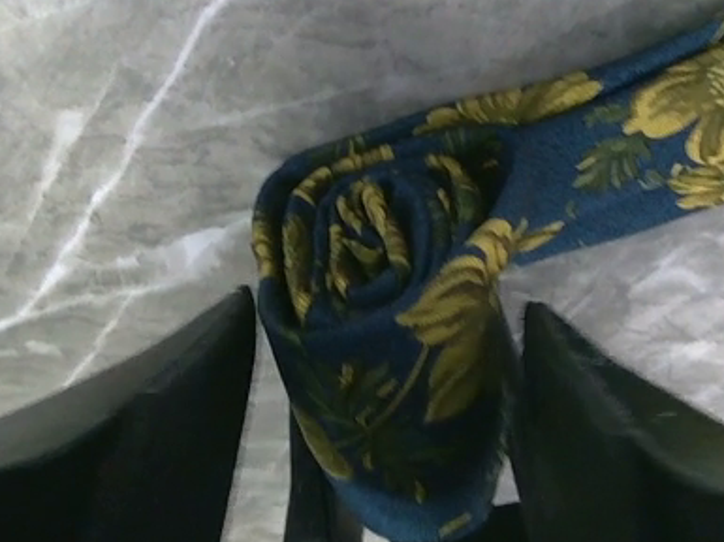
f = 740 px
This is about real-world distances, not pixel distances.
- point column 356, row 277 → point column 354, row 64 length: 5.3 cm.
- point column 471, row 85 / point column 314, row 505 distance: 10.0 cm.
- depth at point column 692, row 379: 25.4 cm.
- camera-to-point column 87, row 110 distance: 16.4 cm.
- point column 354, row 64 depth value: 16.2 cm.
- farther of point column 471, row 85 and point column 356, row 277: Point column 471, row 85.
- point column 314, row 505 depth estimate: 16.3 cm.
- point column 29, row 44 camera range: 15.2 cm.
